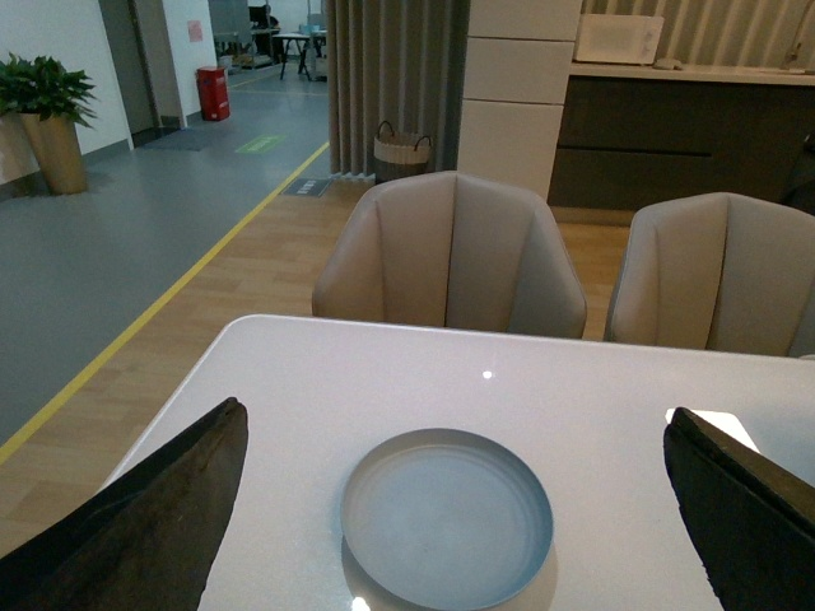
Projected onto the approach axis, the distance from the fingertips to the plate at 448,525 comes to 9.4 in.
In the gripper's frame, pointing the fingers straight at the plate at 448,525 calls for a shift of 1.2 in to the right and 13.6 in down.
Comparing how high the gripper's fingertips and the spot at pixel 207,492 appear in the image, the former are higher.
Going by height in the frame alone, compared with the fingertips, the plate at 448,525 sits lower.
